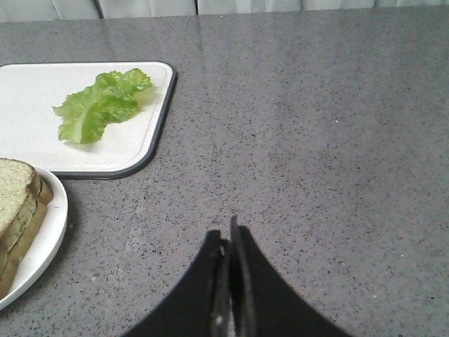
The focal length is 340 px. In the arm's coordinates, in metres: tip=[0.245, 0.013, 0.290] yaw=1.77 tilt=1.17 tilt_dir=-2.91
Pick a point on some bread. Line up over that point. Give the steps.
Bread: at (25, 194)
Spot straight below the gripper: below the image
Gap right in the image ≈ -0.202 m
Gap up in the image ≈ 0.154 m
Image right, in the arm's axes = (cos(yaw), sin(yaw)) = (cos(1.77), sin(1.77)) = (-0.198, 0.980)
Image up, in the arm's axes = (-sin(yaw), cos(yaw)) = (-0.980, -0.198)
Move = gap right × image right + gap up × image up = -0.202 × (-0.198, 0.980) + 0.154 × (-0.980, -0.198) = (-0.111, -0.228) m
Goal = tip + move = (0.245, 0.013) + (-0.111, -0.228) = (0.134, -0.215) m
Length of the move = √((-0.111)² + (-0.228)²) = 0.254 m
Lined up before moving (within 0.02 m)? 0.254 ≥ 0.02, so no
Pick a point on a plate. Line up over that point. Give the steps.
Plate: at (44, 247)
Spot straight below the gripper: below the image
Gap right in the image ≈ -0.186 m
Gap up in the image ≈ 0.117 m
Image right, in the arm's axes = (cos(yaw), sin(yaw)) = (cos(1.77), sin(1.77)) = (-0.198, 0.980)
Image up, in the arm's axes = (-sin(yaw), cos(yaw)) = (-0.980, -0.198)
Move = gap right × image right + gap up × image up = -0.186 × (-0.198, 0.980) + 0.117 × (-0.980, -0.198) = (-0.078, -0.205) m
Goal = tip + move = (0.245, 0.013) + (-0.078, -0.205) = (0.167, -0.192) m
Length of the move = √((-0.078)² + (-0.205)²) = 0.219 m
Lined up before moving (within 0.02 m)? 0.219 ≥ 0.02, so no
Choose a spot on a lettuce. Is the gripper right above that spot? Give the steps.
Lettuce: at (106, 102)
Spot straight below the gripper: below the image
Gap right in the image ≈ -0.167 m
Gap up in the image ≈ 0.319 m
Image right, in the arm's axes = (cos(yaw), sin(yaw)) = (cos(1.77), sin(1.77)) = (-0.198, 0.980)
Image up, in the arm's axes = (-sin(yaw), cos(yaw)) = (-0.980, -0.198)
Move = gap right × image right + gap up × image up = -0.167 × (-0.198, 0.980) + 0.319 × (-0.980, -0.198) = (-0.280, -0.227) m
Goal = tip + move = (0.245, 0.013) + (-0.280, -0.227) = (-0.035, -0.214) m
Length of the move = √((-0.280)² + (-0.227)²) = 0.360 m
Lined up (within 0.02 m)? 0.360 ≥ 0.02, so no
